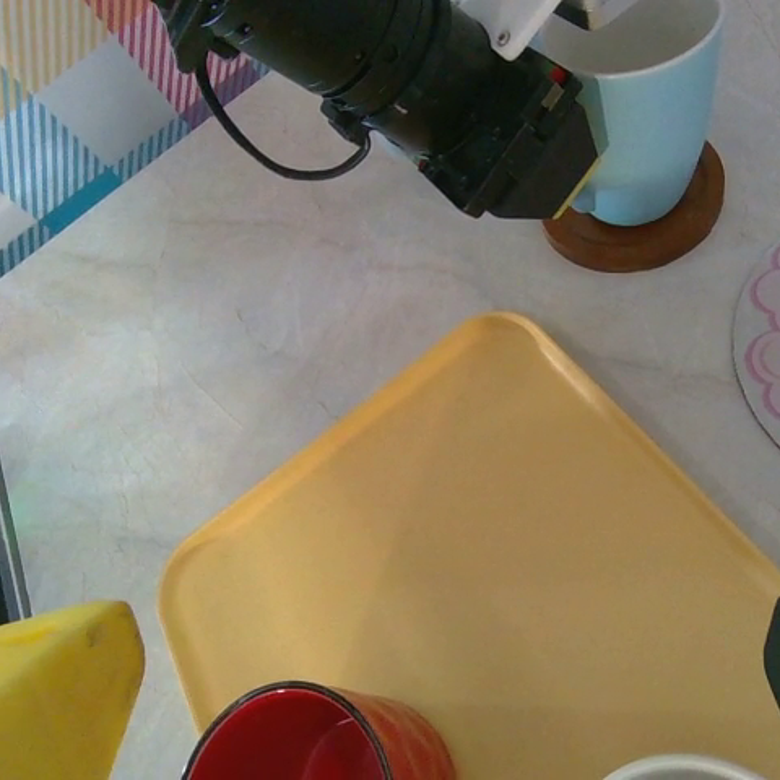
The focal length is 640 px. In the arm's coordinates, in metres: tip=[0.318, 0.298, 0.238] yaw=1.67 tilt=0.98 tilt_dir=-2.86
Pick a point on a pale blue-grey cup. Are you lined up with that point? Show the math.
Pale blue-grey cup: at (658, 47)
Going straight down, the gripper lands at: (591, 702)
Error right in the picture ≈ 0.075 m
Error up in the picture ≈ 0.278 m
Picture right, in the arm's axes = (cos(yaw), sin(yaw)) = (cos(1.67), sin(1.67)) = (-0.099, 0.995)
Picture up, in the arm's axes = (-sin(yaw), cos(yaw)) = (-0.995, -0.099)
Move = error right × picture right + error up × picture up = 0.075 × (-0.099, 0.995) + 0.278 × (-0.995, -0.099) = (-0.284, 0.047) m
Goal = tip + move = (0.318, 0.298) + (-0.284, 0.047) = (0.034, 0.345) m
Distance to move = √((-0.284)² + 0.047²) = 0.288 m
Lined up (within 0.02 m)? 0.288 ≥ 0.02, so no
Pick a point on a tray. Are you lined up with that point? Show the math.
Tray: at (486, 553)
Going straight down, the gripper lands at: (591, 702)
Error right in the picture ≈ -0.044 m
Error up in the picture ≈ 0.070 m
Picture right, in the arm's axes = (cos(yaw), sin(yaw)) = (cos(1.67), sin(1.67)) = (-0.099, 0.995)
Picture up, in the arm's axes = (-sin(yaw), cos(yaw)) = (-0.995, -0.099)
Move = error right × picture right + error up × picture up = -0.044 × (-0.099, 0.995) + 0.070 × (-0.995, -0.099) = (-0.065, -0.051) m
Goal = tip + move = (0.318, 0.298) + (-0.065, -0.051) = (0.253, 0.247) m
Distance to move = √((-0.065)² + (-0.051)²) = 0.083 m
Lined up (within 0.02 m)? 0.083 ≥ 0.02, so no
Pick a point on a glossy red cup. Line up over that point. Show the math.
Glossy red cup: at (286, 730)
Going straight down, the gripper lands at: (591, 702)
Error right in the picture ≈ -0.127 m
Error up in the picture ≈ -0.010 m
Picture right, in the arm's axes = (cos(yaw), sin(yaw)) = (cos(1.67), sin(1.67)) = (-0.099, 0.995)
Picture up, in the arm's axes = (-sin(yaw), cos(yaw)) = (-0.995, -0.099)
Move = error right × picture right + error up × picture up = -0.127 × (-0.099, 0.995) + (-0.010) × (-0.995, -0.099) = (0.023, -0.125) m
Goal = tip + move = (0.318, 0.298) + (0.023, -0.125) = (0.341, 0.173) m
Distance to move = √(0.023² + (-0.125)²) = 0.127 m
Already lined up (within 0.02 m)? 0.127 ≥ 0.02, so no
